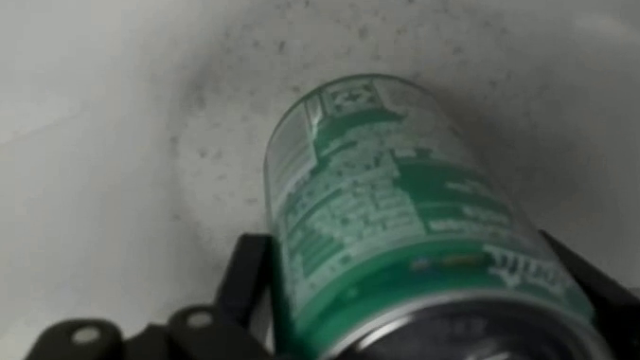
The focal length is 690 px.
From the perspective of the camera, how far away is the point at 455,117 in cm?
20.6

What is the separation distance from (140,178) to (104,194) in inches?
0.47

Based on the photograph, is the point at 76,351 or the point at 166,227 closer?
the point at 76,351

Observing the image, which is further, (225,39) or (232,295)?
(225,39)

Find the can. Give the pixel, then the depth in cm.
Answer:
(389, 189), 13.8 cm

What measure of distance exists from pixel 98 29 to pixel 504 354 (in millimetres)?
130

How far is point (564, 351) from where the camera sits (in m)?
0.122

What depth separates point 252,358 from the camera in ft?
0.341

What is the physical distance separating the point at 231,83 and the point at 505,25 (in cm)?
7.7

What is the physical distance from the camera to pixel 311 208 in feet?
0.477

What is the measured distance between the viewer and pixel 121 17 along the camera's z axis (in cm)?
18.2

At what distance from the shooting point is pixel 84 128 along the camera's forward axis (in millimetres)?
193

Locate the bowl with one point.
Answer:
(22,94)

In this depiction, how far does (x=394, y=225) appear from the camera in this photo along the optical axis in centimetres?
12.9

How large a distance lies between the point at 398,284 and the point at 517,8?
108 millimetres

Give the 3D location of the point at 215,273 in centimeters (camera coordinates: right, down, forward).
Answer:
(-3.4, 3.0, 21.9)

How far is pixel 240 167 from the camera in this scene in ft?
0.673

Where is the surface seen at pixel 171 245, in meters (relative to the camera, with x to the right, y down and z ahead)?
(-0.046, 0.020, 0.212)

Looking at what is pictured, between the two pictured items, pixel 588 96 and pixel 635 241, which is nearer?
pixel 588 96
